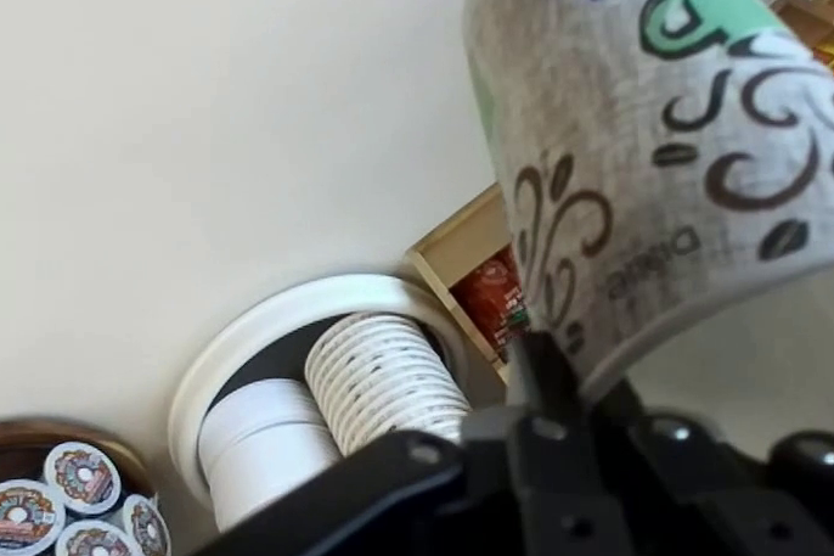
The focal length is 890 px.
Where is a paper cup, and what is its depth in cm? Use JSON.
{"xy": [766, 275], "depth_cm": 12.5}
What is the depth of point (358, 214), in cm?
57.0
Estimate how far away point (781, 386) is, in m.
0.181
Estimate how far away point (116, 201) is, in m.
0.493
